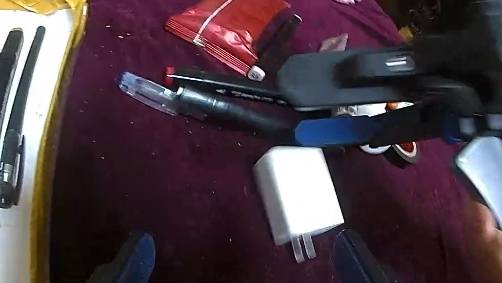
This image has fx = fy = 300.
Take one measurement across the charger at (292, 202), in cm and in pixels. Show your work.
Physical size ≈ 5.2 cm
Edge pixels: (264, 211), (335, 189)
Size in the image = √((335 - 264)² + (211 - 189)²) = 74 px
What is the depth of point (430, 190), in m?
0.301
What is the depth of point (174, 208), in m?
0.176
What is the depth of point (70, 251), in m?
0.137
